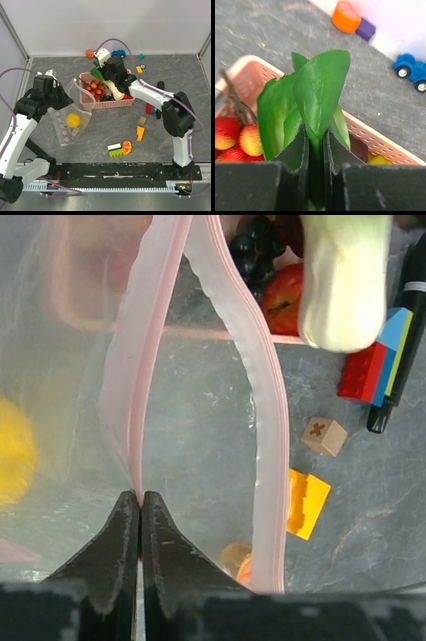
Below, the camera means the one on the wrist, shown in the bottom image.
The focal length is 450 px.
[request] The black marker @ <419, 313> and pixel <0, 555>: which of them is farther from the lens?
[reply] the black marker @ <419, 313>
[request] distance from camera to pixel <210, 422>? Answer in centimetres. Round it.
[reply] 44 centimetres
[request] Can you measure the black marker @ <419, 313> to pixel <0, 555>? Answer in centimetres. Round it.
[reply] 51 centimetres
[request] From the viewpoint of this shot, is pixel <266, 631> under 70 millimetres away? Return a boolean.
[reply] true
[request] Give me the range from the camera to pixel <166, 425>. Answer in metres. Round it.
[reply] 0.41 metres
